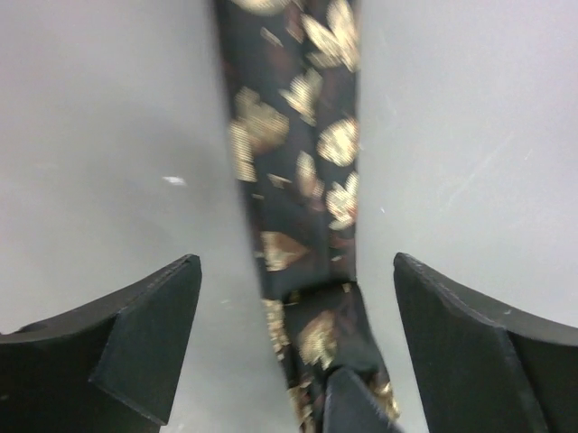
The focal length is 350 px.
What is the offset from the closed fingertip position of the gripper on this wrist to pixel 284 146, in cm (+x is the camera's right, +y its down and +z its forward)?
(-0.5, -5.2, 1.5)

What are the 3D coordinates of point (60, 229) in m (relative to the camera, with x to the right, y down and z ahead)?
(-0.118, 0.006, 0.176)

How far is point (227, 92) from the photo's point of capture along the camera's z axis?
0.17 m

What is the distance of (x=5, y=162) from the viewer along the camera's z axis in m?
0.17

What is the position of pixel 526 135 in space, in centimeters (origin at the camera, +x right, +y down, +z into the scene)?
(12.7, -4.4, 19.0)

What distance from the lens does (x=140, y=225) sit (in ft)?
0.59

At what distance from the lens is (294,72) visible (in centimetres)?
15.5

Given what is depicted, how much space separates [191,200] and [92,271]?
6.5cm

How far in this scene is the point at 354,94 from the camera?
0.557 ft

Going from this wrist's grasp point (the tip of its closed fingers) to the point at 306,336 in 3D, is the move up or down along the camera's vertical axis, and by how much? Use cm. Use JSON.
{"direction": "down", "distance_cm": 4.1}

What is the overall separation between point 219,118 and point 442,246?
0.14 metres

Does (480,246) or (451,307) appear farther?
(480,246)

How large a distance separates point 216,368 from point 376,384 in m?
0.09

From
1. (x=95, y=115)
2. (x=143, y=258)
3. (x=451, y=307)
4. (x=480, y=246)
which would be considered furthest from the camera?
(x=480, y=246)

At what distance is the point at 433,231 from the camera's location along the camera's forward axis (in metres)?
0.20

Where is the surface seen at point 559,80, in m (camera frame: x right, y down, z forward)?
(0.140, -0.072, 0.184)

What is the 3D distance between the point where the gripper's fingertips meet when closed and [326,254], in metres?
0.04

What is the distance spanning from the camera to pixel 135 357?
0.09 metres

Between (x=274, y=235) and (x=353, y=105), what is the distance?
7.5 centimetres

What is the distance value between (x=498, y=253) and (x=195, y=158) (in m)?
0.18

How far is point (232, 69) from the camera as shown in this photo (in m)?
0.15

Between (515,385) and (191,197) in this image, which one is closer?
(515,385)

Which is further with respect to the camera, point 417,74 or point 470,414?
point 417,74

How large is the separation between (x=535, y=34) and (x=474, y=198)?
0.284ft

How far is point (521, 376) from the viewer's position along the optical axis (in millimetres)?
64

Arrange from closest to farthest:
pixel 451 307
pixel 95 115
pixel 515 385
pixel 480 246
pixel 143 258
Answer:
pixel 515 385 → pixel 451 307 → pixel 95 115 → pixel 143 258 → pixel 480 246

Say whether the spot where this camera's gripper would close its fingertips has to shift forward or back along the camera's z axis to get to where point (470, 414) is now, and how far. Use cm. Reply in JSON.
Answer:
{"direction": "back", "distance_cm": 6.6}
